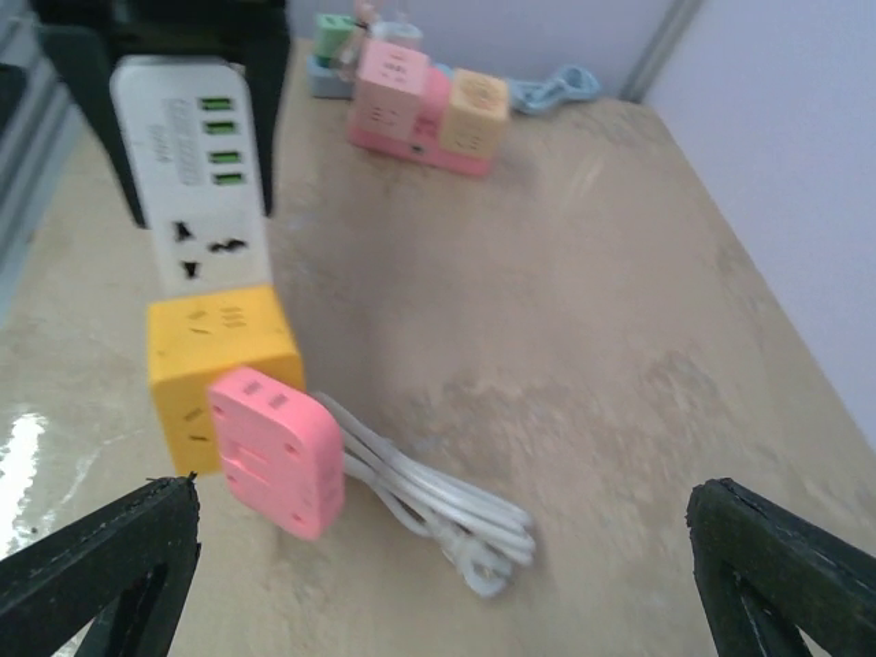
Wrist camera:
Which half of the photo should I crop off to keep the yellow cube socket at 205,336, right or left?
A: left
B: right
B

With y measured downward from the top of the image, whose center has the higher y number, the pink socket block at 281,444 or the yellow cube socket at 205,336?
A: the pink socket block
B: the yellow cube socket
A

